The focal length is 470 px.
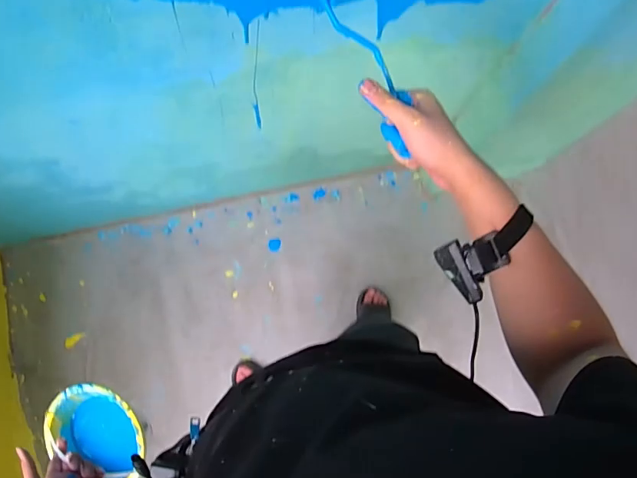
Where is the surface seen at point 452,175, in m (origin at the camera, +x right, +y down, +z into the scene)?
(0.130, -0.061, 0.443)

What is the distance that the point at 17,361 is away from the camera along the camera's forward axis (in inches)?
55.92

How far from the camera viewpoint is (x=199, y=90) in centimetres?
83.4

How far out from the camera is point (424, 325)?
1664 mm

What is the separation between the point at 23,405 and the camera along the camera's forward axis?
1.40 metres

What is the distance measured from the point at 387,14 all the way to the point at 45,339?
149.6 centimetres

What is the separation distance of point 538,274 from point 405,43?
0.60 metres

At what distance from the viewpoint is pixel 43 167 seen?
0.94m

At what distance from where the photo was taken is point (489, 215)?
43.2 cm

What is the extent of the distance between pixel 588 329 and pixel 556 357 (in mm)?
40

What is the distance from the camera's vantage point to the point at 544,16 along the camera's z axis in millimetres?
794

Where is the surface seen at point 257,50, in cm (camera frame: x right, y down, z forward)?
(-10.6, -32.0, 75.8)

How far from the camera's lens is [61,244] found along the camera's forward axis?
1.56 metres

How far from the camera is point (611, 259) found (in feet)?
5.60

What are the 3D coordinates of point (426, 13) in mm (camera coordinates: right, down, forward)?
(191, -396, 752)

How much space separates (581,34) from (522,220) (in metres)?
0.63
